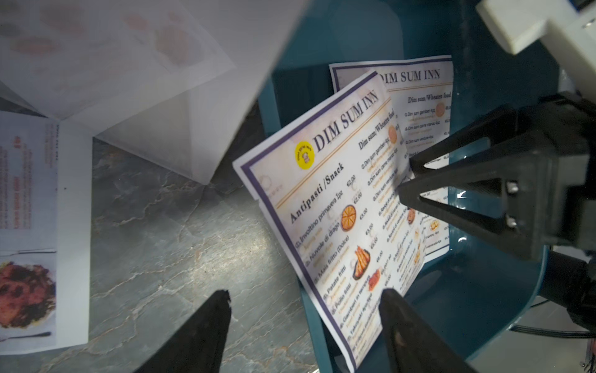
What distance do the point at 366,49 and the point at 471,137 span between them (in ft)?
0.35

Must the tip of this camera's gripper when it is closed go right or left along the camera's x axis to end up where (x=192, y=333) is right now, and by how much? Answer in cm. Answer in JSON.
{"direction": "left", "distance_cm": 3.5}

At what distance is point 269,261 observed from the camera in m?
0.18

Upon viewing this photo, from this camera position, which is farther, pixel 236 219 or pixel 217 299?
pixel 236 219

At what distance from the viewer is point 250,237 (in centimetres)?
17.4

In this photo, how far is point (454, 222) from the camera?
139 mm

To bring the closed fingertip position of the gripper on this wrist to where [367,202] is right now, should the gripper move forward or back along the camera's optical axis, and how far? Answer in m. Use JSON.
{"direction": "forward", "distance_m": 0.051}

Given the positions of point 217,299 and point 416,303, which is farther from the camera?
point 416,303

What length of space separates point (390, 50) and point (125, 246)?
255 mm

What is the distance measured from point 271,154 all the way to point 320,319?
0.10m

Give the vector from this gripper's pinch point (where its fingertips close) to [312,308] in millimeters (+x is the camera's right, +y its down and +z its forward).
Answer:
(6, 16, 24)

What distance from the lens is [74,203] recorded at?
0.428 ft

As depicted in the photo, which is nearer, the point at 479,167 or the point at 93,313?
the point at 479,167

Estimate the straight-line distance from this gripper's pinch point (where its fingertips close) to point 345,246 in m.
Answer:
0.05

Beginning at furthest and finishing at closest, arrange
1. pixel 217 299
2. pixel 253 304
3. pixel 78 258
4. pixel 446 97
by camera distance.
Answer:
pixel 446 97, pixel 253 304, pixel 78 258, pixel 217 299

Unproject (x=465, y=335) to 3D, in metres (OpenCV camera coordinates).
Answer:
(0.154, 0.132, 0.195)

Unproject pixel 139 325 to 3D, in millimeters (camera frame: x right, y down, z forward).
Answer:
(-119, 98, 154)

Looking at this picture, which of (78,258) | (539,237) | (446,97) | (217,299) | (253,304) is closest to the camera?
(217,299)

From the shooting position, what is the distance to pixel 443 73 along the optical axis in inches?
8.20

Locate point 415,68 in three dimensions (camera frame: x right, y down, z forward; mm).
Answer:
(107, -100, 195)

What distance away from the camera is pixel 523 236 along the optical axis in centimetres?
11.0

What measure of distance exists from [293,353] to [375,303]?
0.364 ft

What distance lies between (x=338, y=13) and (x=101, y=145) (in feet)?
0.62

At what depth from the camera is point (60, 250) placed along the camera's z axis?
131 mm

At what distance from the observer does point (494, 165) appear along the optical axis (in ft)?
0.36

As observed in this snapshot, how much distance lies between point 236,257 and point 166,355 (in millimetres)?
113

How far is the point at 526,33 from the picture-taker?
93mm
